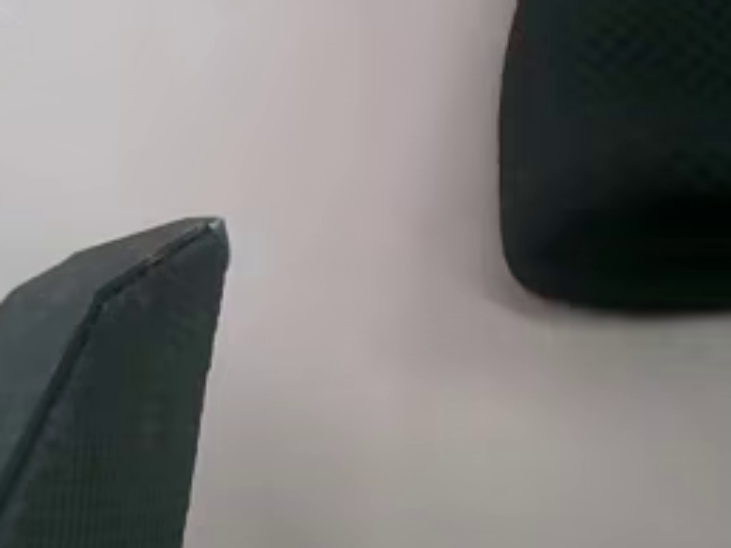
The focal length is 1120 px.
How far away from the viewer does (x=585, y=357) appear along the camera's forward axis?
0.489ft

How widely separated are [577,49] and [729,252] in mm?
43

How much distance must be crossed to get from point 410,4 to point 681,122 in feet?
0.235

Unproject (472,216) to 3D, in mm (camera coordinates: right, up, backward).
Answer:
(17, 9, -171)

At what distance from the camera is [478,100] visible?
0.187 m

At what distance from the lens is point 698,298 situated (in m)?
0.152

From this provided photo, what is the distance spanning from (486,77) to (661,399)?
0.072 meters

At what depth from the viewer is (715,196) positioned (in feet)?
0.479

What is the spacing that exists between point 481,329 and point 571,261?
16 mm

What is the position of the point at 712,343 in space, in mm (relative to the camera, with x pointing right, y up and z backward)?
(46, -9, -145)

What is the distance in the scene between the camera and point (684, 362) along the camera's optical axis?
0.473 feet

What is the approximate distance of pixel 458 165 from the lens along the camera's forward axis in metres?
0.178

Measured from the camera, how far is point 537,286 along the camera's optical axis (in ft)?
0.518

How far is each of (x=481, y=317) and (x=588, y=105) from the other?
35 millimetres

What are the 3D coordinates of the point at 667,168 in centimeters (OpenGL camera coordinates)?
(4.1, 1.4, -14.8)

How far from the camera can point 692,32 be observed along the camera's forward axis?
16.6 centimetres

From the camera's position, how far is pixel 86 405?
7.2cm
